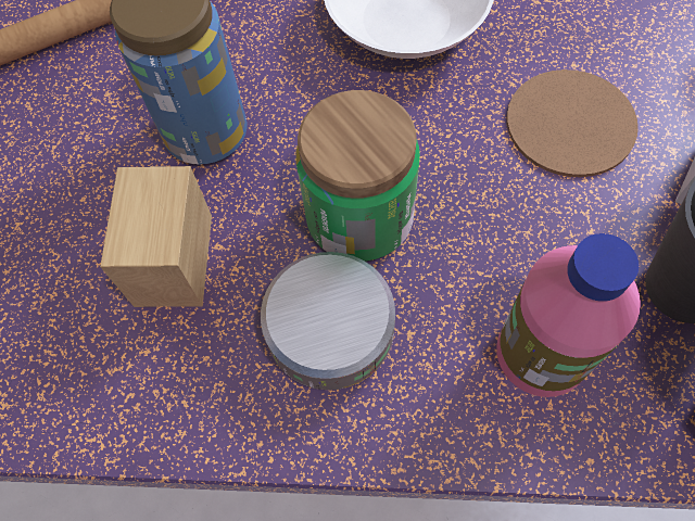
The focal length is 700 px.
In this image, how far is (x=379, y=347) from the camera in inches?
16.70

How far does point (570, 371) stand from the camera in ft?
1.278

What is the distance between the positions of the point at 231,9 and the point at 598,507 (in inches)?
35.58

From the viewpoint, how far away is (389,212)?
0.428m

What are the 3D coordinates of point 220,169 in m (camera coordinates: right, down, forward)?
(-0.095, -0.068, 0.523)

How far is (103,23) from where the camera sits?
580 millimetres

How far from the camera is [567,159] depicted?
0.512 metres

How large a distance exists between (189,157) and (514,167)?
240mm

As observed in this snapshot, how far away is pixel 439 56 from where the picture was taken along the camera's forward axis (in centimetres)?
56.2

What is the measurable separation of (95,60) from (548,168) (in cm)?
37.4

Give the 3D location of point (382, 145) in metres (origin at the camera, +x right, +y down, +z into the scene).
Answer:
(0.021, -0.067, 0.408)

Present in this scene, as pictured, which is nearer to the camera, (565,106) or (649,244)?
(649,244)

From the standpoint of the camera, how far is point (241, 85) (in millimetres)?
557

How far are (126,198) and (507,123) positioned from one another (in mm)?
284

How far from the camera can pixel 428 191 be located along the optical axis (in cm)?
50.9

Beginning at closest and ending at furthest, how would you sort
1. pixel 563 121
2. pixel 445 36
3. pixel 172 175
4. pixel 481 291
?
pixel 172 175 → pixel 481 291 → pixel 563 121 → pixel 445 36

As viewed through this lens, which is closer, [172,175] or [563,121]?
[172,175]
